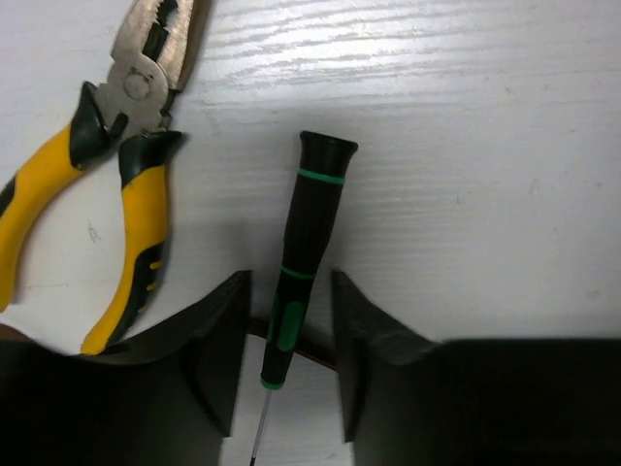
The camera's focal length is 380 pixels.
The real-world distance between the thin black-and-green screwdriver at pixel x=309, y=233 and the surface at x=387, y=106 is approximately 51 mm.
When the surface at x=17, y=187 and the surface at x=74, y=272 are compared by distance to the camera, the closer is the surface at x=17, y=187.
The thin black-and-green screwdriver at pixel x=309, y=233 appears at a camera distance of 129 mm.
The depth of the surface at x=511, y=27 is 122 mm.
